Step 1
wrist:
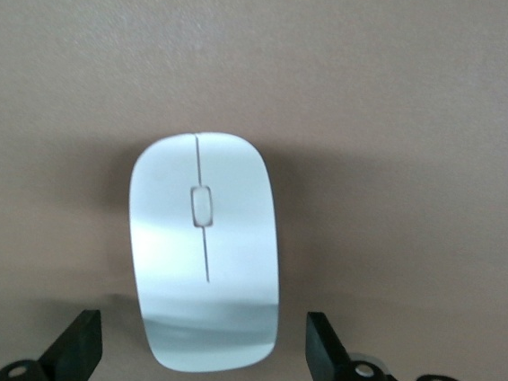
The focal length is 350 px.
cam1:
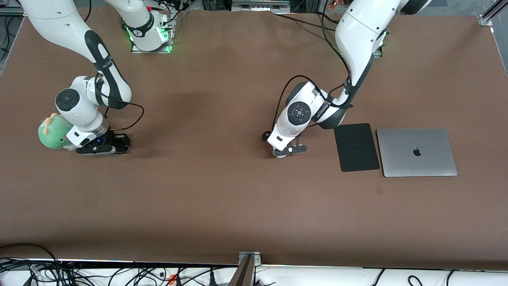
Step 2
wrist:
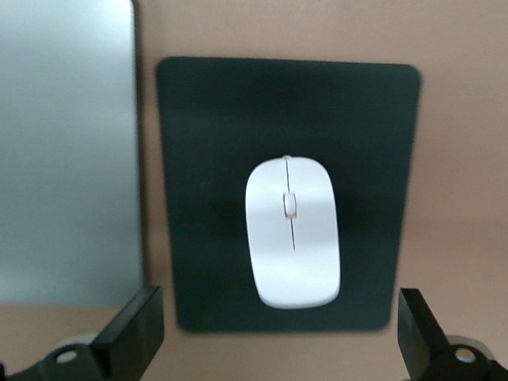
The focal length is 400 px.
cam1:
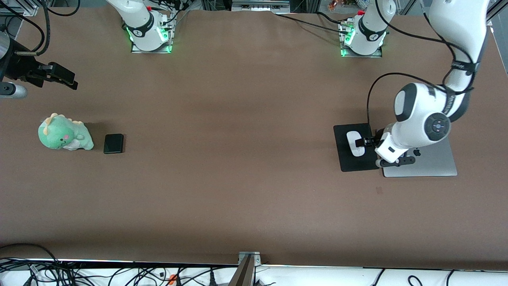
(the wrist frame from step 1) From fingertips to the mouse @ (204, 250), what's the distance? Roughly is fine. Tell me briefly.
Estimated at 5 cm.

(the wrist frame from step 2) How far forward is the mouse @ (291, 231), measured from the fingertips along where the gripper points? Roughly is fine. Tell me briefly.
Approximately 8 cm.

